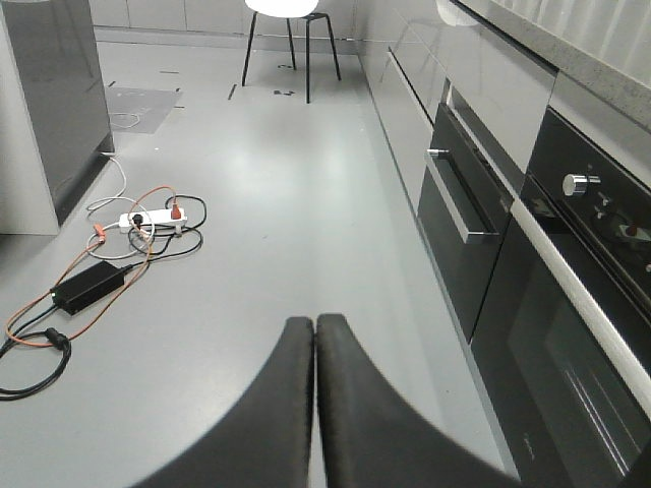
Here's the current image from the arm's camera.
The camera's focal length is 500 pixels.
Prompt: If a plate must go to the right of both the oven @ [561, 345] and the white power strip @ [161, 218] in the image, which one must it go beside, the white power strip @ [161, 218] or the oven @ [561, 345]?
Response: The oven

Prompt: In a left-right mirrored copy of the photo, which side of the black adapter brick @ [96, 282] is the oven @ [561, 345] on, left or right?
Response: Left

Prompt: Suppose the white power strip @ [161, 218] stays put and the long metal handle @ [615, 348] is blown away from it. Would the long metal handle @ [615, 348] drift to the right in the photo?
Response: Yes

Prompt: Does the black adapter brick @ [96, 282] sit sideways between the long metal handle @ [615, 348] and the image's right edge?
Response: No

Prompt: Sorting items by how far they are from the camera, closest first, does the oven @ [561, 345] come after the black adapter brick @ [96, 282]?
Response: No

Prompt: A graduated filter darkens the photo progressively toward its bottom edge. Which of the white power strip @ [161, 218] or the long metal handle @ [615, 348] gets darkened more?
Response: The long metal handle

